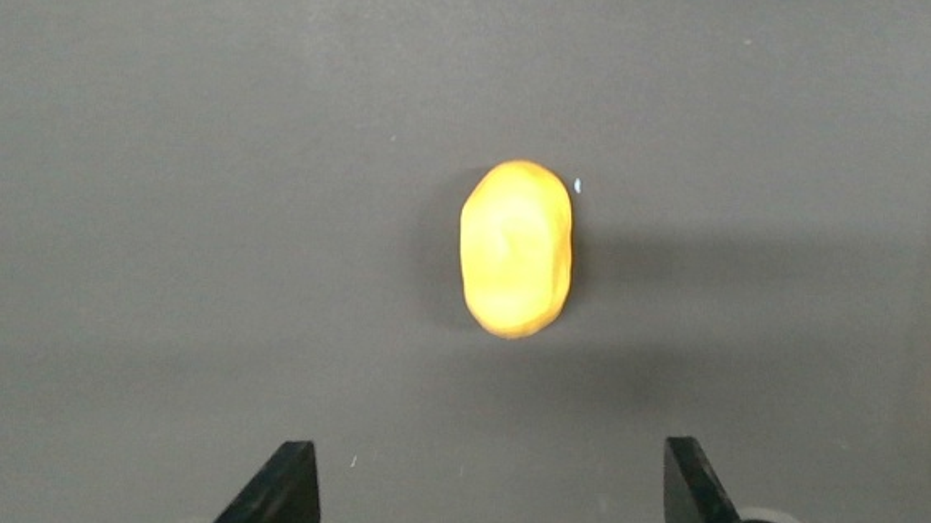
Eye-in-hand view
how about the potato near (517, 248), up or down from the gripper axis in the gripper cam?
Needs to go up.
How far to the left or right of where the gripper is pointing is the potato near (517, 248)?
Something like 0.002 metres right.
Distance from the jaw tips to the potato near (517, 248) along the approach axis?
0.159 metres forward.
